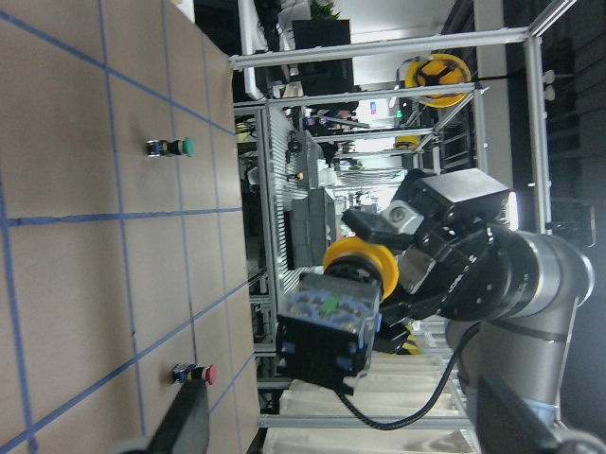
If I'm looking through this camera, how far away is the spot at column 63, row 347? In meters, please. Around 0.568 m.
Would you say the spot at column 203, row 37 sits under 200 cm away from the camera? Yes.
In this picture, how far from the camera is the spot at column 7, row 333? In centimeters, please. Around 47.9 cm.
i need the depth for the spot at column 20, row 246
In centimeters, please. Around 50.5 cm.
